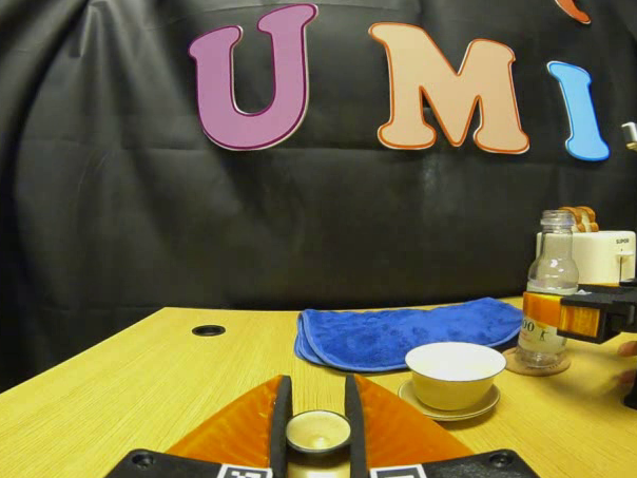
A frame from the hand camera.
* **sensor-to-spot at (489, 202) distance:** 591 mm.
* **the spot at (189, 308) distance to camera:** 604 mm.
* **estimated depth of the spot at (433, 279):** 612 mm.
